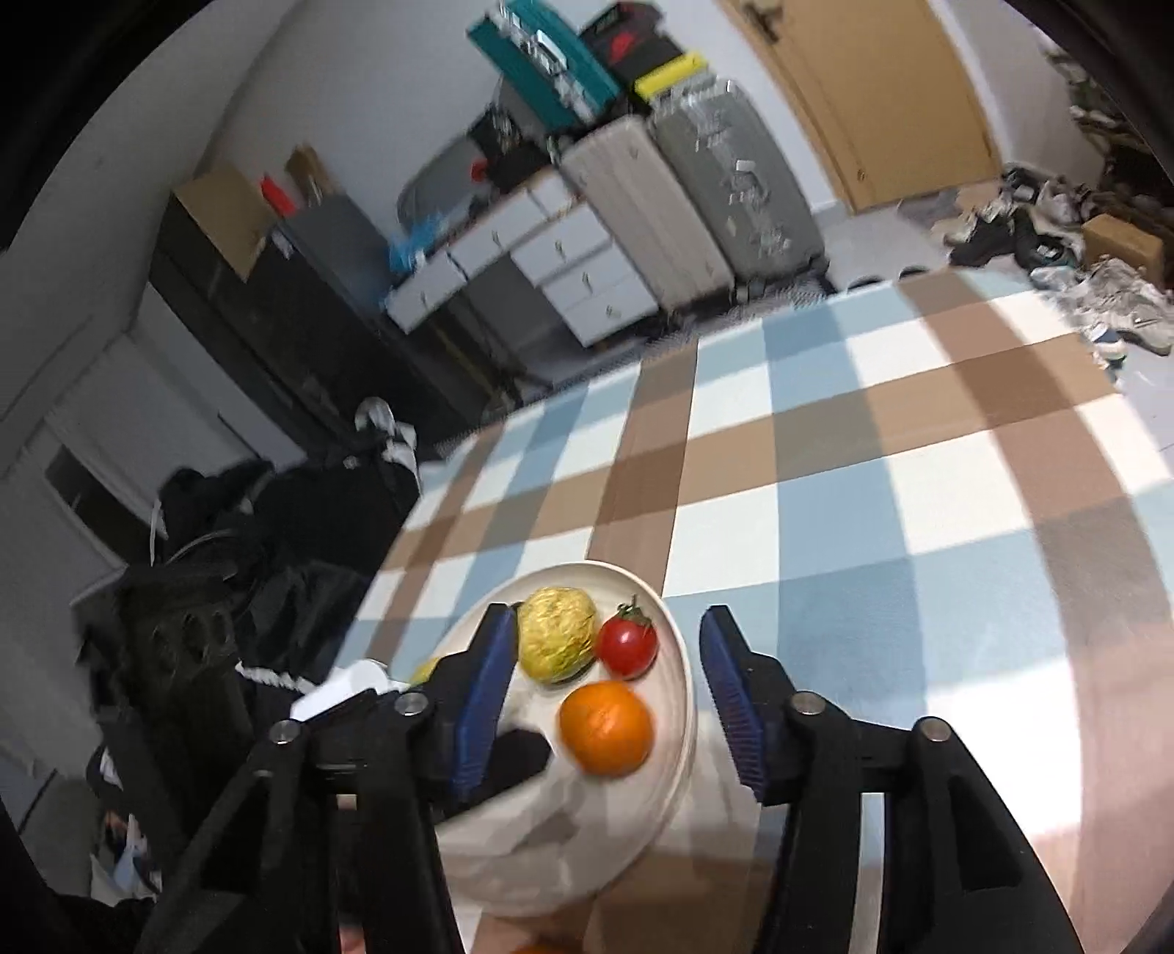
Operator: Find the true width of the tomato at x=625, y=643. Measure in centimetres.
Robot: 2.9 cm
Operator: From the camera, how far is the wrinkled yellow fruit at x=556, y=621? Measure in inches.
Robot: 8.3 in
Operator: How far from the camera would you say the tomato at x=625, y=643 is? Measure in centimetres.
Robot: 19.5 cm
